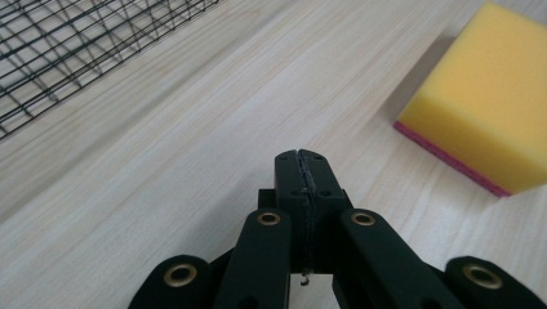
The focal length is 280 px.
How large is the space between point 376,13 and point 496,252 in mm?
176

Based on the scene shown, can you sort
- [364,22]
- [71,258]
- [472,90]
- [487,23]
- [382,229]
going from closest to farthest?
[382,229], [71,258], [472,90], [487,23], [364,22]

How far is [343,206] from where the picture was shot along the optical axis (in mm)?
78

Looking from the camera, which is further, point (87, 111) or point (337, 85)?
point (337, 85)

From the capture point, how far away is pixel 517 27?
0.547 ft

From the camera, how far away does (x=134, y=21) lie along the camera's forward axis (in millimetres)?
185

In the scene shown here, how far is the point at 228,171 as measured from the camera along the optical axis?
14.2 centimetres

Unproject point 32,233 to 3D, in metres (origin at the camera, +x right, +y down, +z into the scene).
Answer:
(-0.104, 0.035, 0.121)

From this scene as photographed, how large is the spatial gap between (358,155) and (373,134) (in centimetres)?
1.8

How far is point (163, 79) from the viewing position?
0.164 m

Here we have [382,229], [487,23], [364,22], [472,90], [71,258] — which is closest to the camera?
[382,229]

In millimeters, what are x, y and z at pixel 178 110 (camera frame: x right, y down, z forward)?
(-52, -25, 156)

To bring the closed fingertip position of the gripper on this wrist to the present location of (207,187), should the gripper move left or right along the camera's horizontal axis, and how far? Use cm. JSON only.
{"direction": "left", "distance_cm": 4.3}

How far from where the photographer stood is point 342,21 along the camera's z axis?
8.00 inches

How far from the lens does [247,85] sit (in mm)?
168

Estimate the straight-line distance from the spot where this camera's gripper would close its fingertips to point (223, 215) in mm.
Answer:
45

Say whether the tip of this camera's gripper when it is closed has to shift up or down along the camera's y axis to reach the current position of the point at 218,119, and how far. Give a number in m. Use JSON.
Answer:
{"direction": "up", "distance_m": 0.026}

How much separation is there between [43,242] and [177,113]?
0.275 ft

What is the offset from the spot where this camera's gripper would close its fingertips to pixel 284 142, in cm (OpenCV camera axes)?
(-0.4, -1.3, 4.0)

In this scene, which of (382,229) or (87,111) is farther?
(87,111)

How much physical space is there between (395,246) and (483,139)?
0.355 ft

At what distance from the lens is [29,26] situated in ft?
0.569

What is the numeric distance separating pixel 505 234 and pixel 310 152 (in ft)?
0.373

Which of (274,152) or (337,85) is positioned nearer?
(274,152)

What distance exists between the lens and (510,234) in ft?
0.459

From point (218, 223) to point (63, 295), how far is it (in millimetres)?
67

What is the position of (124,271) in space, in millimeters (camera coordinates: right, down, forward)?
(-63, 50, 117)
